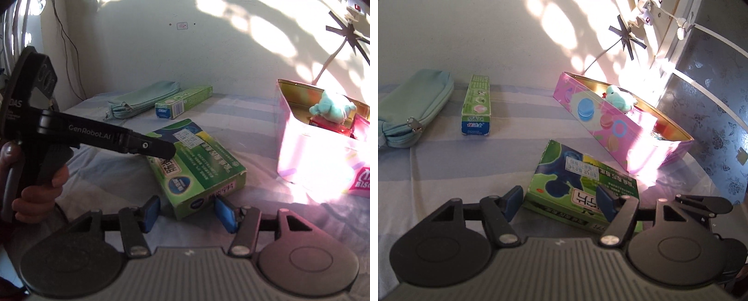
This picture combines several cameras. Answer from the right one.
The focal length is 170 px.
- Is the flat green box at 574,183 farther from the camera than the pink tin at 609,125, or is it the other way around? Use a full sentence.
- Given the flat green box at 574,183 and the pink tin at 609,125, the farther one from the lens is the pink tin.
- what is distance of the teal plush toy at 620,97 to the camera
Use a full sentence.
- The camera sees the teal plush toy at 620,97 at a depth of 38.4cm.
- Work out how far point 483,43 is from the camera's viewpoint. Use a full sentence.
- The camera is separated from point 483,43 by 31.8cm.
